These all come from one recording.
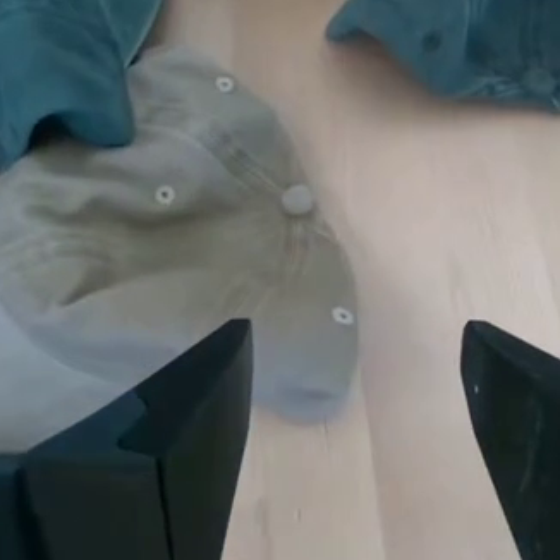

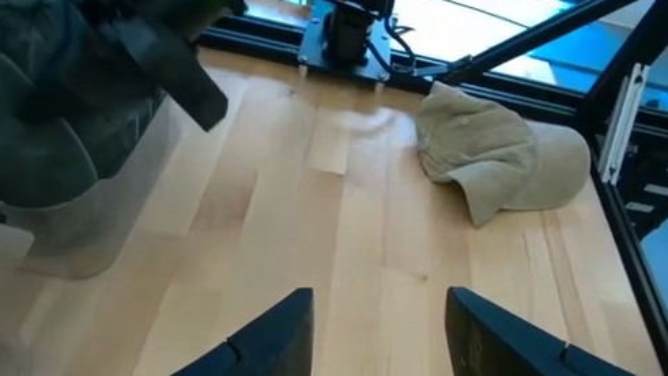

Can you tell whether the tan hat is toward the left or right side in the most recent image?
Right.
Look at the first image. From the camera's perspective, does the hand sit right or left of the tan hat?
Right.
